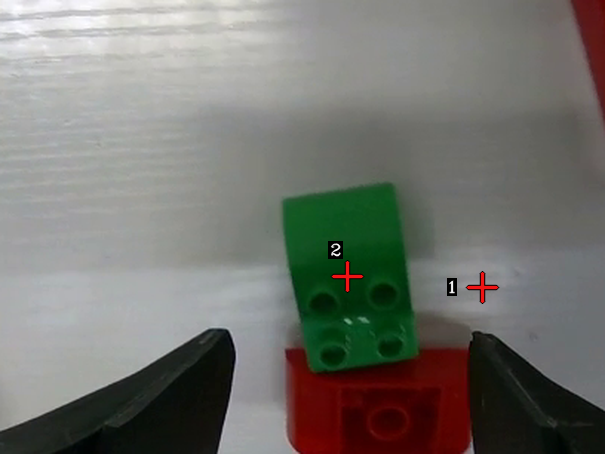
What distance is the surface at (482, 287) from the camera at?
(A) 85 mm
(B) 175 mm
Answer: B
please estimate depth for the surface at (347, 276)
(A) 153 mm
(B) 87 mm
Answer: A
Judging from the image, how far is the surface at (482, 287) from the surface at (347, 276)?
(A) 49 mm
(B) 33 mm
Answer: A
